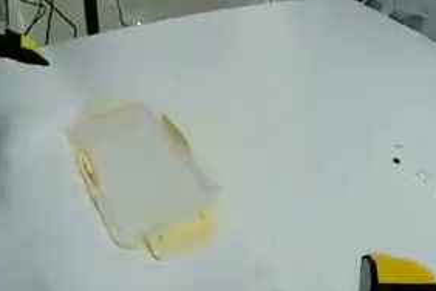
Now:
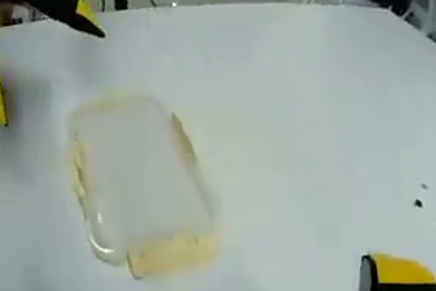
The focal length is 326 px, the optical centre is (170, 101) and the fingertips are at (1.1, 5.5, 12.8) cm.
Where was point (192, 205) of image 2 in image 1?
[192, 190]
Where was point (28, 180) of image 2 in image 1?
[41, 189]
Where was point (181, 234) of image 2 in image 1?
[188, 215]
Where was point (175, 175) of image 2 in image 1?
[173, 167]
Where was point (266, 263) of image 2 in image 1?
[268, 230]
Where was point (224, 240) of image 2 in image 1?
[226, 215]
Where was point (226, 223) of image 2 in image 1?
[225, 201]
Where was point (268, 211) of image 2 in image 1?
[261, 186]
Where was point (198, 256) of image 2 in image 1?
[206, 232]
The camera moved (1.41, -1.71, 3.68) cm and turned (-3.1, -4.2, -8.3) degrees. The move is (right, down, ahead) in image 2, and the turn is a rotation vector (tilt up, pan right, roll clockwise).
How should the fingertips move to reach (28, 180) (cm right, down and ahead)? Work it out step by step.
In image 1: (41, 189)
Lens distortion: large, but it has little effect on this depth
Without the rotation = (41, 189) rotated by (3.1, 4.2, 8.3) degrees = (60, 151)
Disparity in x = 60 - 28 = 32 px
Pixels from centre = 60 - 170 = -110 px
Depth = (focal length * move right - pixels from centre * move ahead) / disparity = (326 * 1.41 - (-110) * 3.68) / 32 = (459.66 - (-404.8)) / 32 = 864.46 / 32 = 27.0 cm
Right of the camera: about -12.9 cm
Down from the camera: about 7.2 cm
Offset = (right, down, depth) - fingertips = (-12.9, 7.2, 27.0) - (1.1, 5.5, 12.8) = (-14.0, 1.7, 14.2) cm
If I closed now, would that point be between the fingertips? no
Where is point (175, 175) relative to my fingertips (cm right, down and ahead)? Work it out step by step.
In image 1: (173, 167)
Lens distortion: small
Without the rotation = (173, 167) rotated by (3.1, 4.2, 8.3) degrees = (188, 150)
Disparity in y = 150 - 175 = -25 px
Pixels from centre = 150 - 101 = 49 px
Depth = (focal length * move down - pixels from centre * move ahead) / disparity = (326 * (-1.71) - 49 * 3.68) / (-25) = (-557.46 - 180.32) / (-25) = -737.78 / (-25) = 29.5 cm
Right of the camera = (x - centre x) * depth / focal length = (175 - 170) * 29.5 / 326 = 0.5 cm
Down from the camera = (y - centre y) * depth / focal length = (175 - 101) * 29.5 / 326 = 6.7 cm
Offset = (right, down, depth) - fingertips = (0.5, 6.7, 29.5) - (1.1, 5.5, 12.8) = (-0.6, 1.2, 16.7) cm
If I closed now, would that point be between the fingertips? no
